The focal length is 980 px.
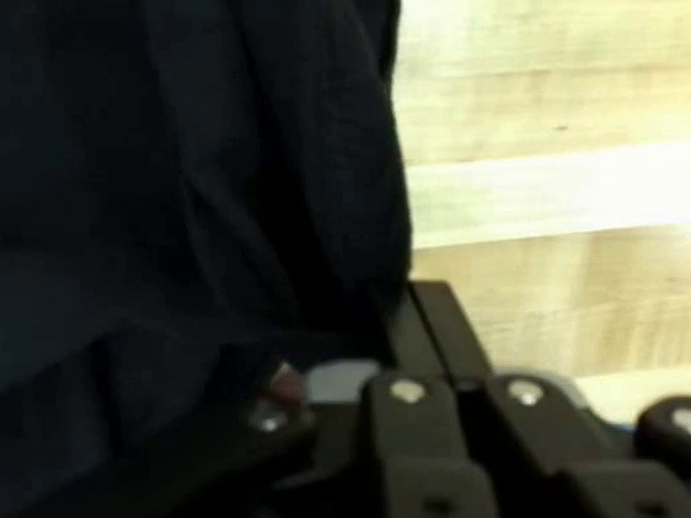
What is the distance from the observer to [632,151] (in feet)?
1.03

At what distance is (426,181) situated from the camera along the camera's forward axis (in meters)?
0.30

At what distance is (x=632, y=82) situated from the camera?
30.4 centimetres

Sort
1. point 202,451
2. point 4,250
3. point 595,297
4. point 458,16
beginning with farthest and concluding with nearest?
point 595,297 > point 458,16 > point 4,250 > point 202,451

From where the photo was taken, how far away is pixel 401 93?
0.947 ft

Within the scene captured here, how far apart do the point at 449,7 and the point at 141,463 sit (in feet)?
0.67

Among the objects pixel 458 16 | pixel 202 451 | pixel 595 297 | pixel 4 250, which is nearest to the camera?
pixel 202 451

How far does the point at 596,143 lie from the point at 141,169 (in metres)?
0.14

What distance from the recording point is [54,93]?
0.24 m

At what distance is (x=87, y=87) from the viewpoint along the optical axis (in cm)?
24.4

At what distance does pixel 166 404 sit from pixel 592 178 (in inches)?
5.85

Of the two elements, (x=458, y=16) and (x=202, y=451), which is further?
(x=458, y=16)

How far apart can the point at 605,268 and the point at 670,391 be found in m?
0.06

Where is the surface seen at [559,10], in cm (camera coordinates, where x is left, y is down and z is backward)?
(-6.0, -7.2, -28.9)

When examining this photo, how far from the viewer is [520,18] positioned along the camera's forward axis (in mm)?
287

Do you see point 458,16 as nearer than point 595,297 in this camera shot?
Yes

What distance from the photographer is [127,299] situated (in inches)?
9.80

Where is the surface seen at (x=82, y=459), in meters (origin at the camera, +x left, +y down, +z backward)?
(0.072, 0.055, -0.263)

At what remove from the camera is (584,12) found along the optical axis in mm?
291

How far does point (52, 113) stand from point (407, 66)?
4.03 inches

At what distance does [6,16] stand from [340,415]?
0.16 metres

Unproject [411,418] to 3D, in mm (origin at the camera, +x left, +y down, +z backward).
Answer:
(-8, 20, -123)

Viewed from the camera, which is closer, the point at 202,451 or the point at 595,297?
the point at 202,451
